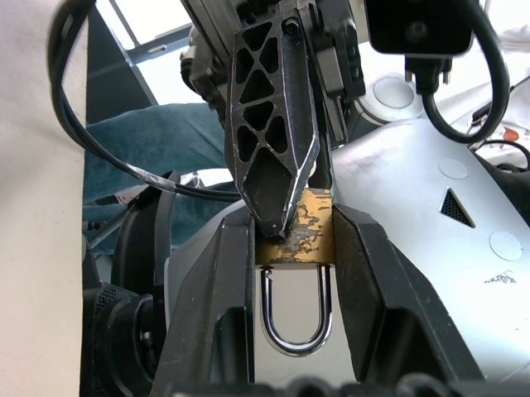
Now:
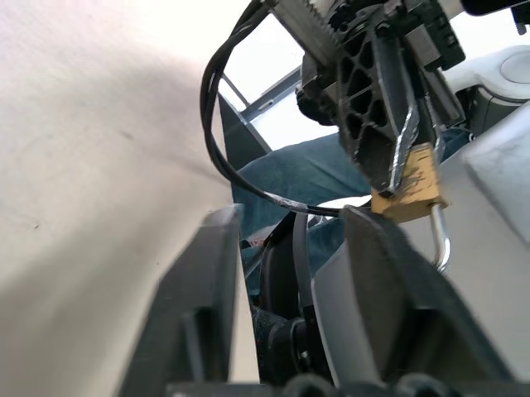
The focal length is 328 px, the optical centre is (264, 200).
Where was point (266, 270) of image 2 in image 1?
[125, 234]
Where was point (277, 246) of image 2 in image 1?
[141, 210]
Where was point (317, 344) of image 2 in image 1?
[161, 325]
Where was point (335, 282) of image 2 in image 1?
[190, 265]
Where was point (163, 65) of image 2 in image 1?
out of view
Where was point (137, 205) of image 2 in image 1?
out of view
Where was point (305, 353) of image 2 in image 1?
[147, 334]
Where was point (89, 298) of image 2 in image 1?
out of view
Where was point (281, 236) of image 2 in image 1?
[148, 200]
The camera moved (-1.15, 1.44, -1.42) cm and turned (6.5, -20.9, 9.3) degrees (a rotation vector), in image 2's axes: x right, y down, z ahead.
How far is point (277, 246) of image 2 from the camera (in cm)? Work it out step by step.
Match in image 1: (141, 210)
Lens distortion: small
With the camera's turn undone = (141, 210) rotated by (-6.5, 20.9, -9.3) degrees = (271, 255)
Parallax in y = 255 - 246 = 9 px, too small to triangulate
Depth by eye ≈ 57.1 cm
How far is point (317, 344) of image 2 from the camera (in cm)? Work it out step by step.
Match in image 1: (161, 325)
Lens distortion: small
With the camera's turn undone = (161, 325) rotated by (-6.5, 20.9, -9.3) degrees = (306, 370)
Parallax in y = 370 - 344 = 26 px
Pixels from centre = 370 - 200 = 170 px
Depth = (focal length * move down - pixels from centre * move ahead) / parallax = (328 * 1.44 - 170 * (-1.42)) / 26 = (472.32 - (-241.4)) / 26 = 713.72 / 26 = 27.5 cm
